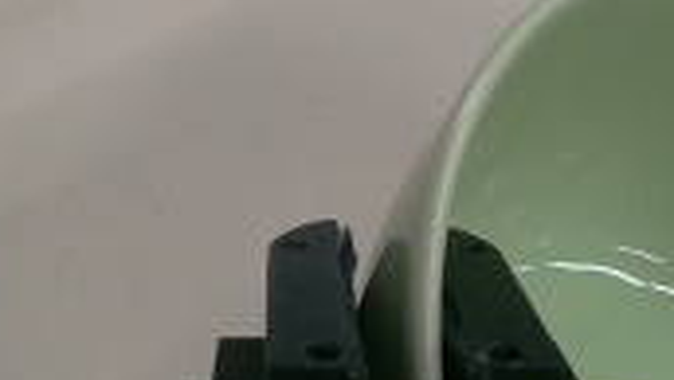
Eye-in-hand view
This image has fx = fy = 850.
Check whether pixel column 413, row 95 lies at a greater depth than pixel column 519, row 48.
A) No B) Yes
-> B
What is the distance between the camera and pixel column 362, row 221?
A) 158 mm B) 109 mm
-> A
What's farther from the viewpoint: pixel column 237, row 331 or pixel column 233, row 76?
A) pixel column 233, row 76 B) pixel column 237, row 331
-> A
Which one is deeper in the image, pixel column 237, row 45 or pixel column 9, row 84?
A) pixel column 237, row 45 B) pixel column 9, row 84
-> A
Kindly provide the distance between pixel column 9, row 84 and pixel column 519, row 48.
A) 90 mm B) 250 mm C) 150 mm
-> A
